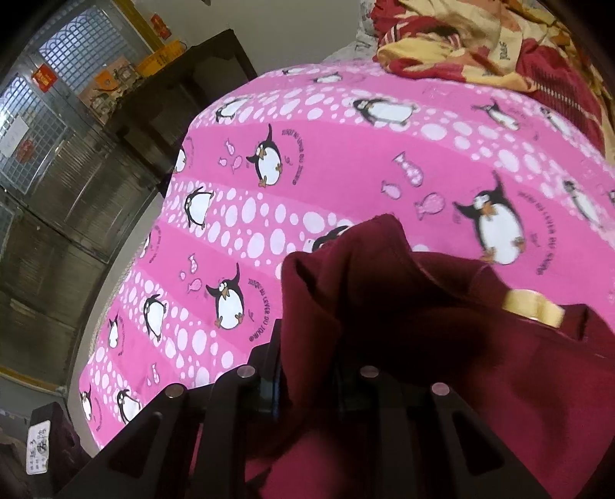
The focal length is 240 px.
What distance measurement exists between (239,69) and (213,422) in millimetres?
1829

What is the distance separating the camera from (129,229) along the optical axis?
1.645 metres

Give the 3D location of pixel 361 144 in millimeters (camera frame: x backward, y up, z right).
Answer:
(-149, 86, 41)

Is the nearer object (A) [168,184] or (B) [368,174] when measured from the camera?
(B) [368,174]

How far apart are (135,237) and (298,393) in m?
2.074

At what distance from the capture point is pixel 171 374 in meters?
0.204

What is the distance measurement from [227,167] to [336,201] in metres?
0.143

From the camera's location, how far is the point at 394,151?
0.138 metres

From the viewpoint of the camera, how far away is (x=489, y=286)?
0.320 feet

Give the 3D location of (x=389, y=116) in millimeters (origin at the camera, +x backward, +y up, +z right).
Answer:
(-147, 114, 66)

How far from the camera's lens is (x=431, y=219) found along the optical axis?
132 millimetres

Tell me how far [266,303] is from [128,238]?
210.0cm

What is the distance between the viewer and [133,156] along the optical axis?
1.404 m

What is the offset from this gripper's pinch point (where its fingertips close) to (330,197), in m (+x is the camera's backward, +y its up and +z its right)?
(-0.040, 0.086, 0.019)

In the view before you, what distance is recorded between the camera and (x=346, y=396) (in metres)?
0.068

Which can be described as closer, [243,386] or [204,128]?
[243,386]

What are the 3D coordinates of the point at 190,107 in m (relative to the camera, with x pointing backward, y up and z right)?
(-1.655, 1.463, -1.051)

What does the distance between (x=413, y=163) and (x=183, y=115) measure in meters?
2.309

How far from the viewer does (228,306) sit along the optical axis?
0.208m

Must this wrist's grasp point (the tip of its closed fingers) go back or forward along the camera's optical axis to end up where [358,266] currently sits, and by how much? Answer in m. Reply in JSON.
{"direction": "back", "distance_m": 0.022}

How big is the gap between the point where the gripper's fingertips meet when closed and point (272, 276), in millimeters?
82

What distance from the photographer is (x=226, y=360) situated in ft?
0.620

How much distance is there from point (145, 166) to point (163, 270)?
189.9 centimetres

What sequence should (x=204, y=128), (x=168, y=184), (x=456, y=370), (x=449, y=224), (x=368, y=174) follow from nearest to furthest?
(x=456, y=370) → (x=449, y=224) → (x=368, y=174) → (x=204, y=128) → (x=168, y=184)

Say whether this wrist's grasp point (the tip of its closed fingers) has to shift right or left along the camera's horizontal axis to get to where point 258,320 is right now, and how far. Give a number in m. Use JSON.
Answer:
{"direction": "left", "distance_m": 0.039}

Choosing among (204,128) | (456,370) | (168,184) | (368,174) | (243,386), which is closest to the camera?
(243,386)

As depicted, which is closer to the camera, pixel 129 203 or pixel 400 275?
pixel 400 275
